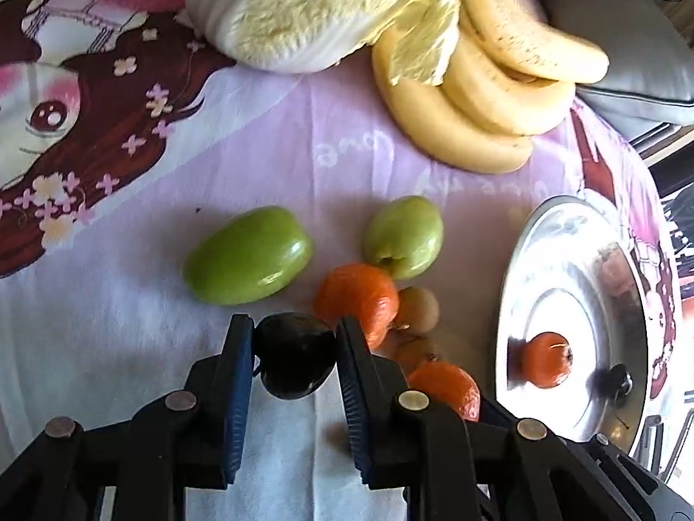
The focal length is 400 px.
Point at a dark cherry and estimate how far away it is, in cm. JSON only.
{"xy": [294, 348], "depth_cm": 11.0}
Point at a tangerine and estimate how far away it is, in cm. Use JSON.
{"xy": [358, 290], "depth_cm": 15.9}
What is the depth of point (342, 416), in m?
0.165
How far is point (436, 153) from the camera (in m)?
0.235
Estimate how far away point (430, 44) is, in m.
0.149
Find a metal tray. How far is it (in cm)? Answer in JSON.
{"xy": [570, 281], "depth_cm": 25.3}
